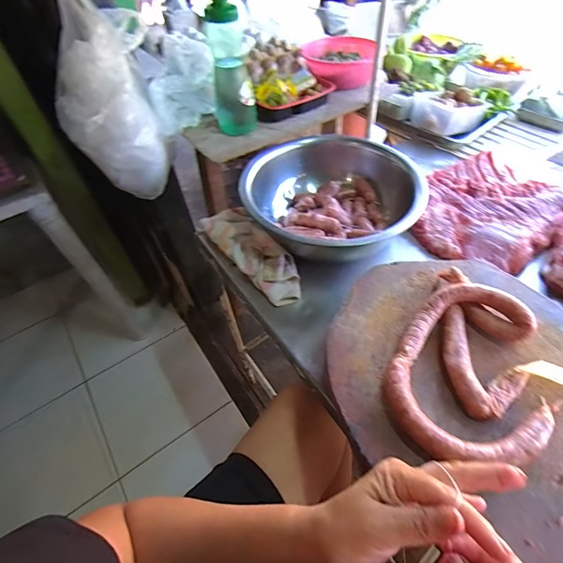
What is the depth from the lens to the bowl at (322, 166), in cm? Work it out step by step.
Opposite edges: (239, 197), (429, 197)
True span parallel to the image plane ≈ 40.9 cm
Apparent span = 429 - 239 = 190 px
Focal length ≈ 350 px
Depth = focal length · true span / apparent span = 350 · 40.9 / 190 = 75.3 cm
